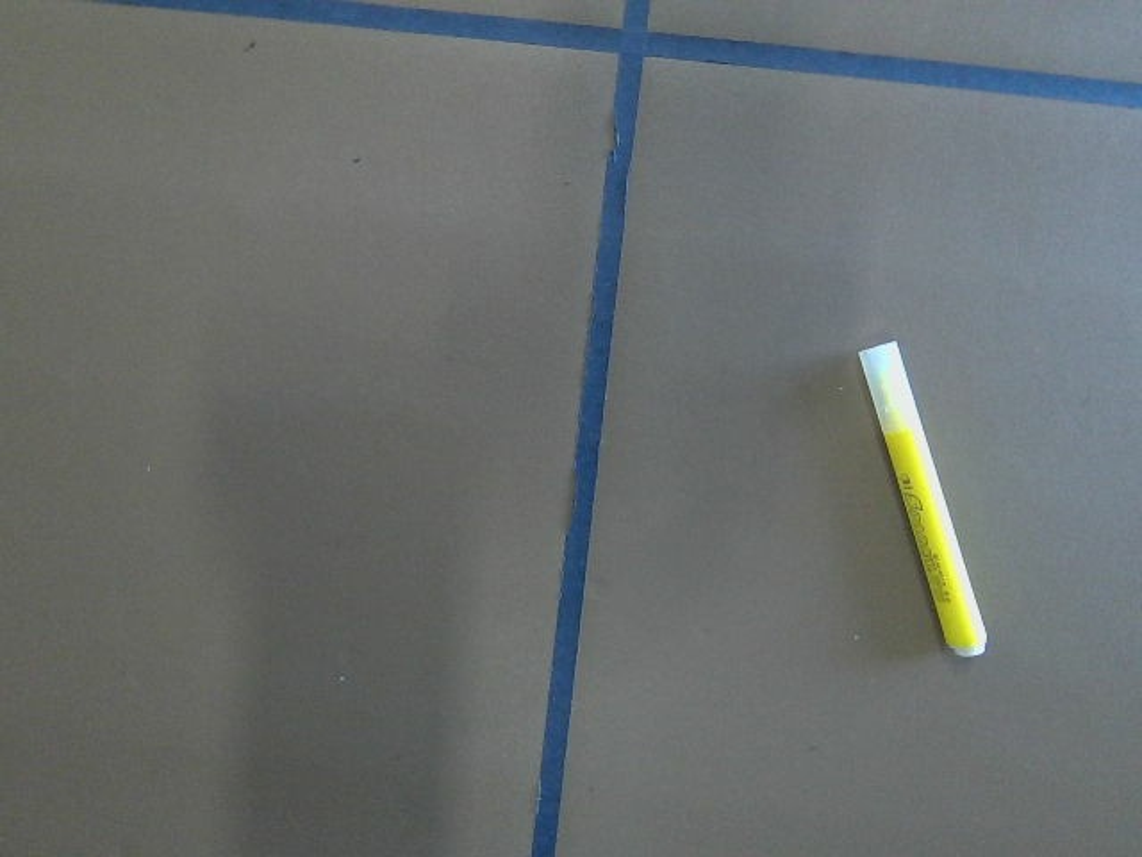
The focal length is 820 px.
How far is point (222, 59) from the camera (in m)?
0.344
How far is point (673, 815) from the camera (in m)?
0.347
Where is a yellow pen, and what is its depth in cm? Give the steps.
Location: (885, 375)
Endpoints: (877, 348), (971, 655)
Size in the image = sqrt((971 - 877)^2 + (655 - 348)^2) = 321 px
Actual size: about 13.0 cm
Distance from the camera = focal length * actual size / size in the image = 820 * 13.0 / 321 = 33.2 cm
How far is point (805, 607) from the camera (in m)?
0.345
